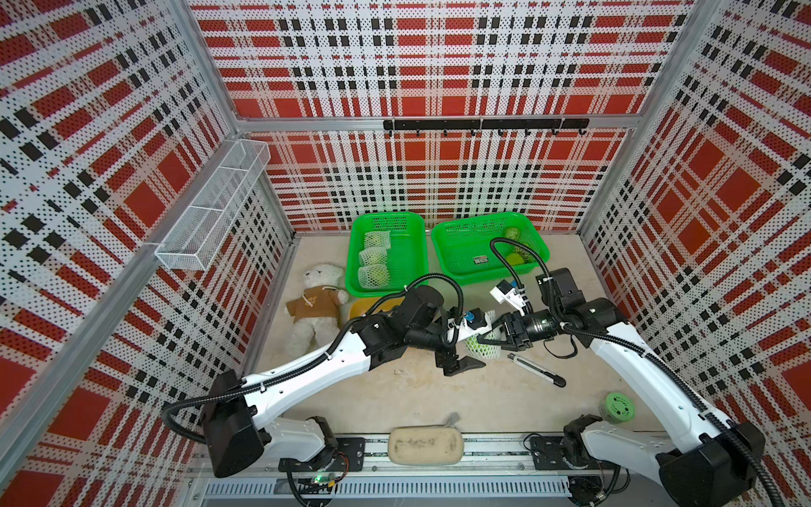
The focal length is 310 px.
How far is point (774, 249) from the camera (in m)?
0.590
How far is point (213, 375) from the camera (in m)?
0.832
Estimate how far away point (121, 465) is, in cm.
57.4
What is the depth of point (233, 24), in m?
0.743
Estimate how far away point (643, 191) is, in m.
0.937
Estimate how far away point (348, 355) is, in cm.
49.0
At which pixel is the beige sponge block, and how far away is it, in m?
(411, 445), 0.725 m
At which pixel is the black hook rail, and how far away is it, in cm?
(444, 124), 89.5 cm
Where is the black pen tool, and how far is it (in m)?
(556, 379), 0.859 m
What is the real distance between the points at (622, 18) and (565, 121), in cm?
24.3
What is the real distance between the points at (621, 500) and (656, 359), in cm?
45.4
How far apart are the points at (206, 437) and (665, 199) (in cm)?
113.7
